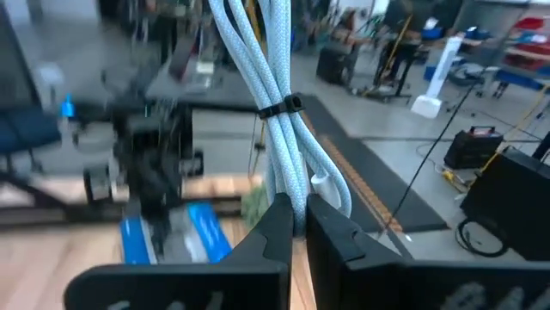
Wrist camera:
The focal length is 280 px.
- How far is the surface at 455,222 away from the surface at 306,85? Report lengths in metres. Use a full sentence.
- In the real scene, the surface at 455,222 and the surface at 306,85 are separated by 3.15 m, point to point.
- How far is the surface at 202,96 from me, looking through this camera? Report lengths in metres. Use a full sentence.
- The distance between the lens and the surface at 202,96 is 0.99 m.
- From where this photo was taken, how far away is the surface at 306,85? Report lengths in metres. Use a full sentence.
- From where the picture was taken, the surface at 306,85 is about 4.65 m away.
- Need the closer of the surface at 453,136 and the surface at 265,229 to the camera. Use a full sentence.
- Looking at the surface at 453,136 and the surface at 265,229, what sits nearer the lens is the surface at 265,229.
